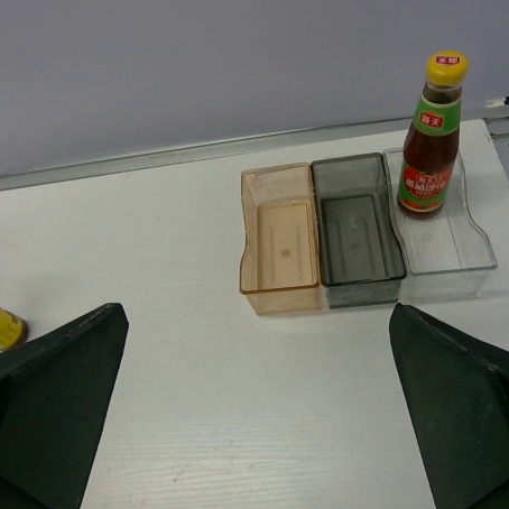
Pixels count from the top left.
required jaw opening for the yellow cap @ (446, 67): 3.2 centimetres
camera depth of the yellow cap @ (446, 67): 35.9 centimetres
